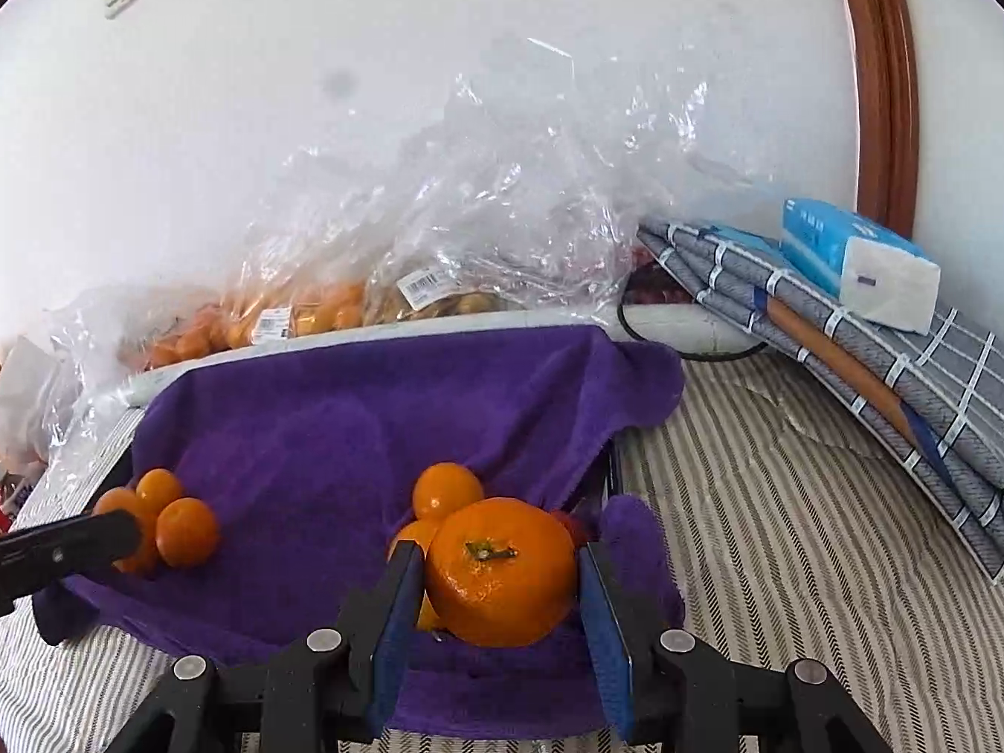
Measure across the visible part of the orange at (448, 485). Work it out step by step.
Physical span ≈ 2.9 cm
Endpoints: (412, 503), (474, 474)
Apparent span = √((474 − 412)² + (503 − 474)²) = 68 px
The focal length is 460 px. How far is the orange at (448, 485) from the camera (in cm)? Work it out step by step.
Distance = focal length × physical span / apparent span = 460 × 2.9 / 68 = 19.6 cm
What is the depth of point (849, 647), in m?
0.128
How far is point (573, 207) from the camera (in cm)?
27.5
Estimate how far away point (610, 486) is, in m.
0.186
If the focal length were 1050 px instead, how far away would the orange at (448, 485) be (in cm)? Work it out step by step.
Distance = focal length × physical span / apparent span = 1050 × 2.9 / 68 = 44.8 cm
